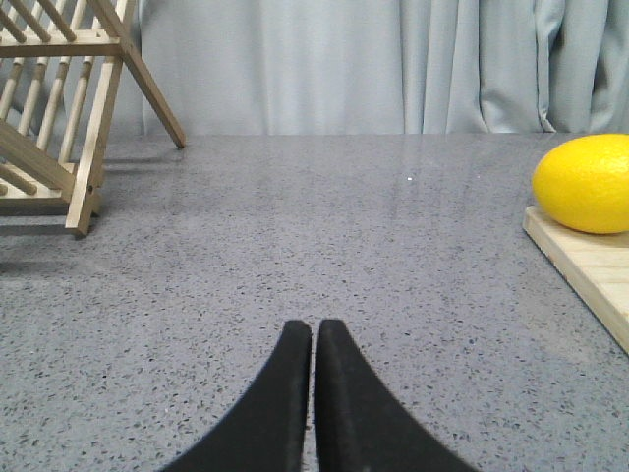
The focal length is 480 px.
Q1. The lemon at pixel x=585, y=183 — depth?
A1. It's 307mm away.

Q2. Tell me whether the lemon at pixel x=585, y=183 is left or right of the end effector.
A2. Right.

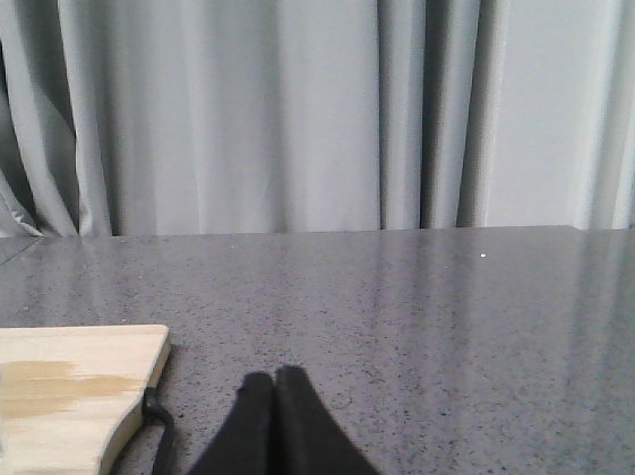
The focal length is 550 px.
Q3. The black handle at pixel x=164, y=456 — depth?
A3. It's 268mm away.

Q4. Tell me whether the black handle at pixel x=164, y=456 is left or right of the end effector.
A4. Left.

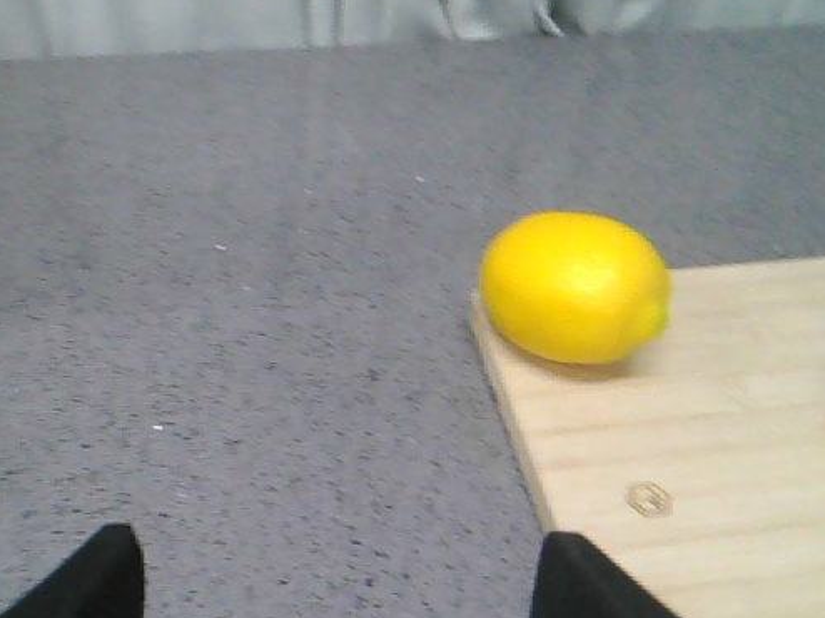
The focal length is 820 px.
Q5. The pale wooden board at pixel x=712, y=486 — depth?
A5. It's 335mm away.

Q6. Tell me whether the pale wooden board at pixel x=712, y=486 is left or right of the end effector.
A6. Right.

